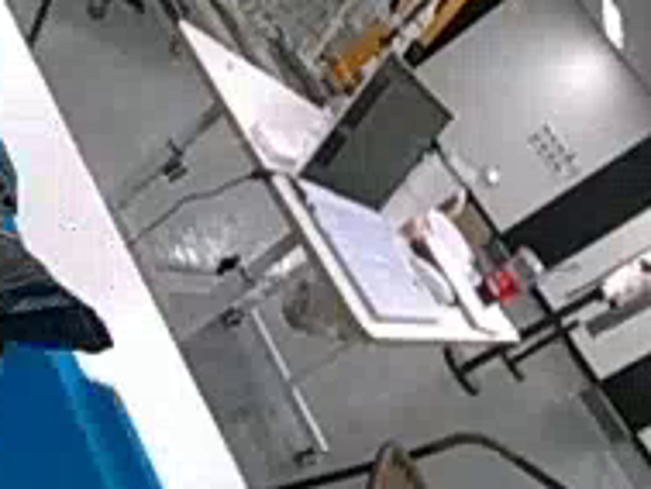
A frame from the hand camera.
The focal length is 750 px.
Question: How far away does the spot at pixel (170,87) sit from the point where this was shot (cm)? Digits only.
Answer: 318.6

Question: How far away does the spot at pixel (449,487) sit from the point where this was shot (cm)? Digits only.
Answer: 344.7

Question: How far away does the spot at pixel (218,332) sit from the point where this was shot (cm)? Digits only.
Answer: 224.8

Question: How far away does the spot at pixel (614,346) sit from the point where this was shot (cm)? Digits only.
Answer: 918.6

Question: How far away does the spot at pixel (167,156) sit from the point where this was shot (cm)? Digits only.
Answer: 124.7

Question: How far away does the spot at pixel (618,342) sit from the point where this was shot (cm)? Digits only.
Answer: 917.3

